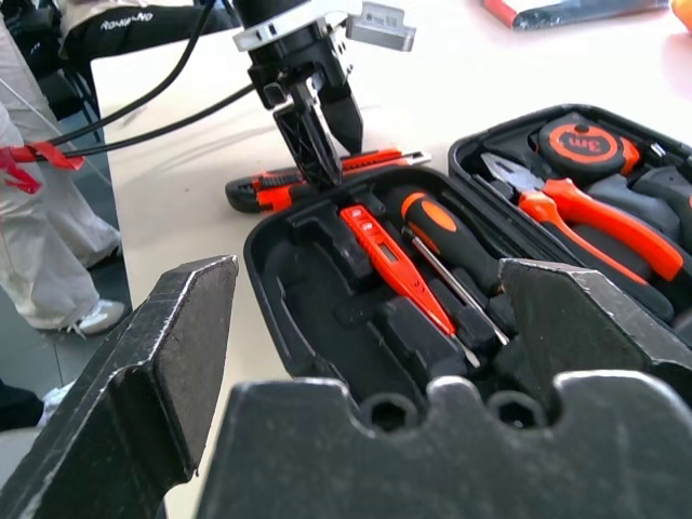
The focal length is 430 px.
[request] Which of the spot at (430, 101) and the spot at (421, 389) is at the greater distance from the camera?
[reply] The spot at (430, 101).
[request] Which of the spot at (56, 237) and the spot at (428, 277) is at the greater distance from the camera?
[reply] The spot at (56, 237).
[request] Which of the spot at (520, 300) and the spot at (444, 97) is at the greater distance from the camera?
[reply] The spot at (444, 97).
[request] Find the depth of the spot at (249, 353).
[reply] 22.2 centimetres.
